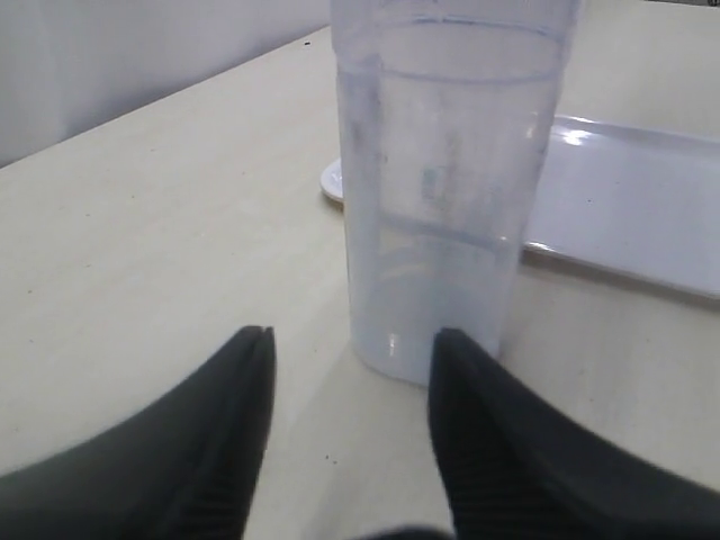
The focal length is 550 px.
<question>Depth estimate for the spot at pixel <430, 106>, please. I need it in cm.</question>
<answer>15.3 centimetres</answer>
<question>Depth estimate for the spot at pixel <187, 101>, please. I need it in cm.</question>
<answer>50.1 centimetres</answer>
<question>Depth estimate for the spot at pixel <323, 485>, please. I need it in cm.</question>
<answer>19.3 centimetres</answer>
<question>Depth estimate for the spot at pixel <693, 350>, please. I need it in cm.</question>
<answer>24.2 centimetres</answer>
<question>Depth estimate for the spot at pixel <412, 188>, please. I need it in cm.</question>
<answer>17.0 centimetres</answer>
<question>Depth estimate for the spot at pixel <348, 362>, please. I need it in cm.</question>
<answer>23.9 centimetres</answer>
